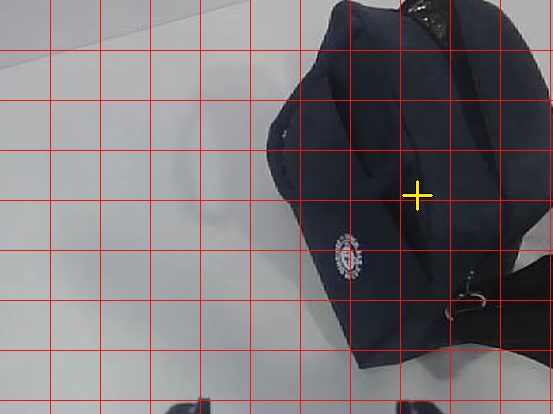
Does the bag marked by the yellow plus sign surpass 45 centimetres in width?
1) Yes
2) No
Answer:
2) No
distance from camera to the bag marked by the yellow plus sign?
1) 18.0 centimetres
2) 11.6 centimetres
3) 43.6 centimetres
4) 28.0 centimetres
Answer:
3) 43.6 centimetres
